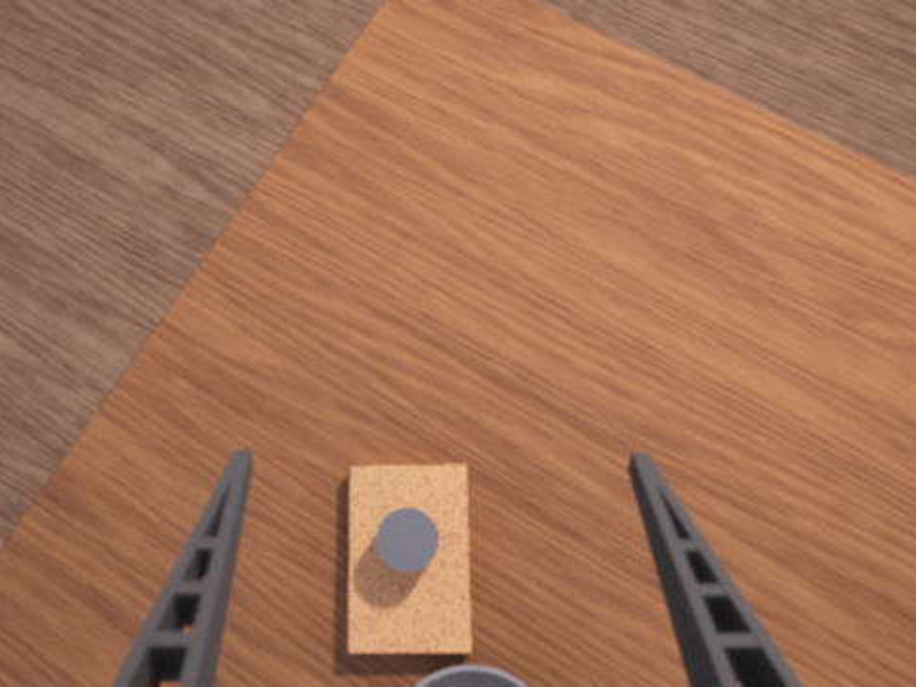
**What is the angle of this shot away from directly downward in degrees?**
14

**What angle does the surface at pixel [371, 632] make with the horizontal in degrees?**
0

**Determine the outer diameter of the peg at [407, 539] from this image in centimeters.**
3

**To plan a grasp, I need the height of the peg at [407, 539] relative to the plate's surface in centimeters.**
2

